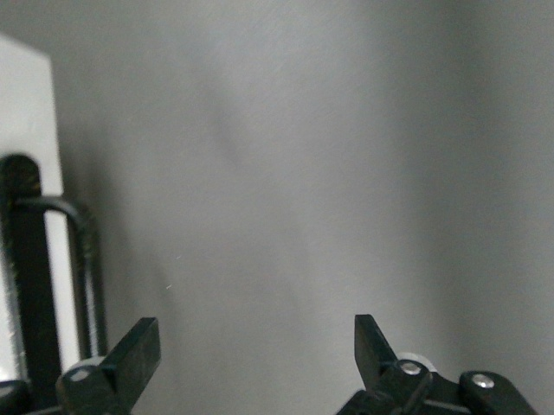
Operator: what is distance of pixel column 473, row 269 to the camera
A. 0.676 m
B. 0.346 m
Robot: B. 0.346 m
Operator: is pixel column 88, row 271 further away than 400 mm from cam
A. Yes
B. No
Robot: B. No
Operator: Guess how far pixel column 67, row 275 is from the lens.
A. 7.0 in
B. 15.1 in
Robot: A. 7.0 in
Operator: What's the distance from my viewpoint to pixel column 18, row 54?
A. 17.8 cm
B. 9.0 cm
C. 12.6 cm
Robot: A. 17.8 cm
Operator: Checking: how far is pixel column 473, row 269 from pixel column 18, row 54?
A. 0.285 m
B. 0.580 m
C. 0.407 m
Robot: C. 0.407 m
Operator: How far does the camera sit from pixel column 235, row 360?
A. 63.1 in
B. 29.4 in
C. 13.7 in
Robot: C. 13.7 in
